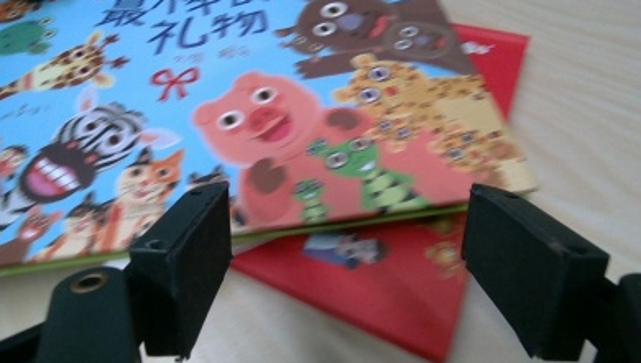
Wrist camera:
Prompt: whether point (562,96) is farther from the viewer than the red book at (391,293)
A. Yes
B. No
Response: A

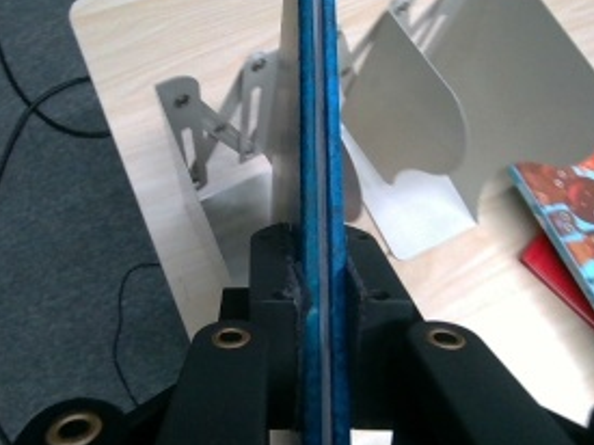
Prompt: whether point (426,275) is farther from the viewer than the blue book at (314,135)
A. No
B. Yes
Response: B

